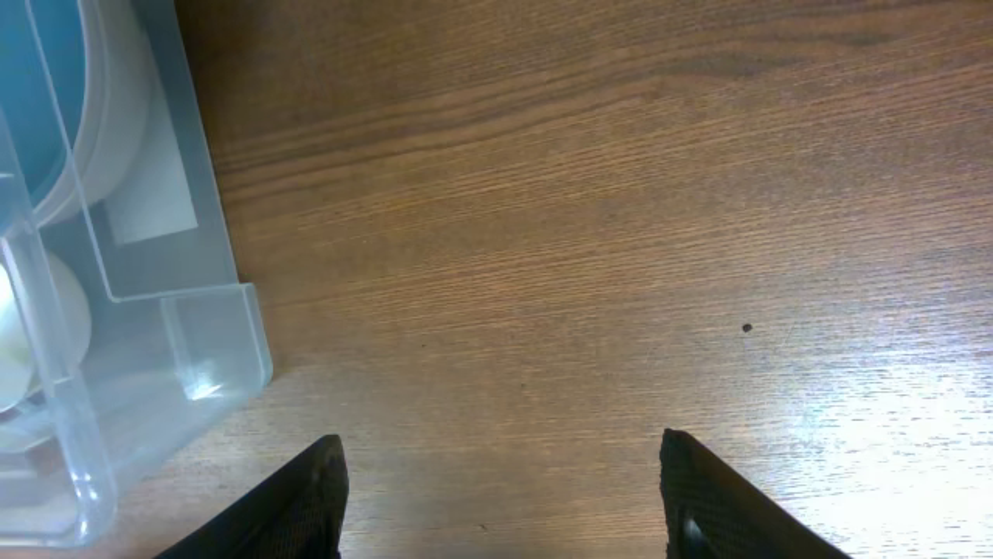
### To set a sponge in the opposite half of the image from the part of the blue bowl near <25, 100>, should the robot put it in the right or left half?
Right

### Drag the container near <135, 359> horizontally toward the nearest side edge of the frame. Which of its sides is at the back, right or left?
Right

